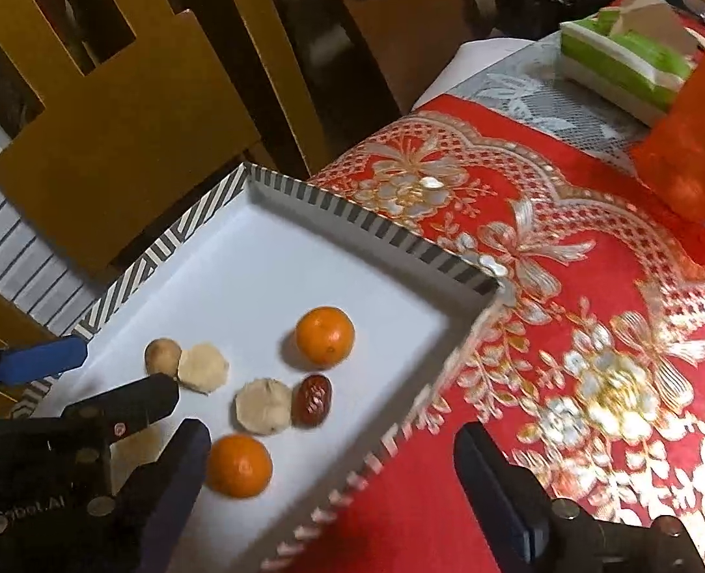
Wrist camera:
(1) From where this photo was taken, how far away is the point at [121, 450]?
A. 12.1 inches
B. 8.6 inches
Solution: B.
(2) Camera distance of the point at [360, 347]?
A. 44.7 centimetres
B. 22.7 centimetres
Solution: B.
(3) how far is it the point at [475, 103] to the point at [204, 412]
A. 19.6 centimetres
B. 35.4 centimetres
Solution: B.
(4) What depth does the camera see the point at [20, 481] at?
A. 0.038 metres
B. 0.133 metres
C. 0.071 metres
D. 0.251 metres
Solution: C.
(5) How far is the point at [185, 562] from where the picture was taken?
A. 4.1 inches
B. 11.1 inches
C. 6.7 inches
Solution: C.
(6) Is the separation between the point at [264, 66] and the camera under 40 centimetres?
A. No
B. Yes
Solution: A.
